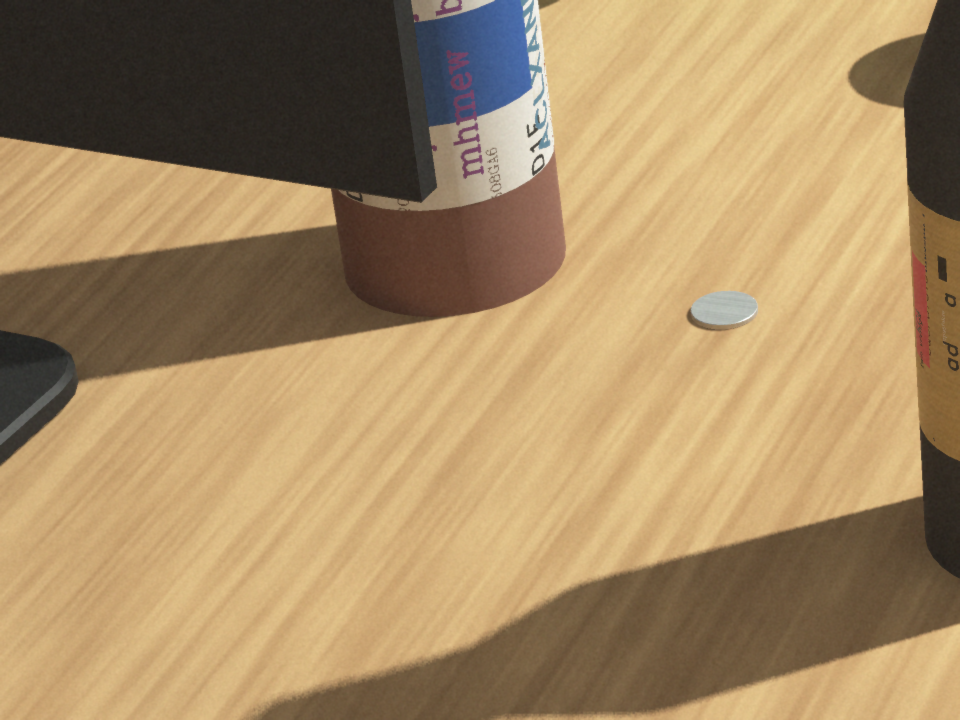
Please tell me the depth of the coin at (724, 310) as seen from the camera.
Around 981 millimetres
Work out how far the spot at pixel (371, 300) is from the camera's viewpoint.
Around 1013 millimetres
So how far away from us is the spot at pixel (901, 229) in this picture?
Around 1017 millimetres
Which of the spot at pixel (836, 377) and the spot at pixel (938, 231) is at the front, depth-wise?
The spot at pixel (938, 231)
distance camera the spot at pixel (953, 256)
Around 790 millimetres
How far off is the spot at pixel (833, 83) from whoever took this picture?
Around 1115 millimetres
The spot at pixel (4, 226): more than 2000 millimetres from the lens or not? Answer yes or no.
No
